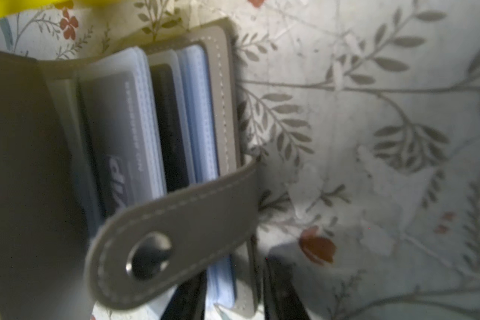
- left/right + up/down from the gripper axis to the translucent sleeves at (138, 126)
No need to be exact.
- The gripper should go 3 cm to the left and 5 cm up.
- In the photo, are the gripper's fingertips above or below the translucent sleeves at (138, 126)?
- In the photo, the gripper's fingertips are below the translucent sleeves at (138, 126).
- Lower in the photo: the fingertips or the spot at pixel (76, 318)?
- In the photo, the spot at pixel (76, 318) appears lower than the fingertips.
